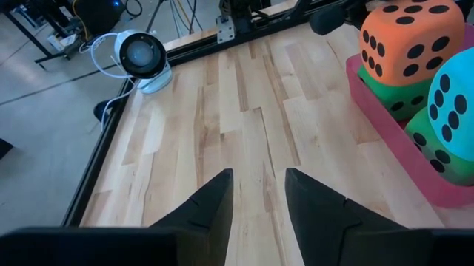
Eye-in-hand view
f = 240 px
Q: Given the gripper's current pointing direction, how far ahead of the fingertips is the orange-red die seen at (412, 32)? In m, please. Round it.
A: about 0.18m
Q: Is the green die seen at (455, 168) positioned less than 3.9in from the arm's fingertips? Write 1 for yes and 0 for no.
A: 0
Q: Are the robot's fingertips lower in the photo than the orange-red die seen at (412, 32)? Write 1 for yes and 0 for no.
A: 1
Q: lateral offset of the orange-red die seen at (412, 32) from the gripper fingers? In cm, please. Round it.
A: right by 18cm
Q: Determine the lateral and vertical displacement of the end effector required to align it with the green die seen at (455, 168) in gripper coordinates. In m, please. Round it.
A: right by 0.21m, down by 0.06m
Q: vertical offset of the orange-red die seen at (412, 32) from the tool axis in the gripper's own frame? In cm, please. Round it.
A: up by 7cm
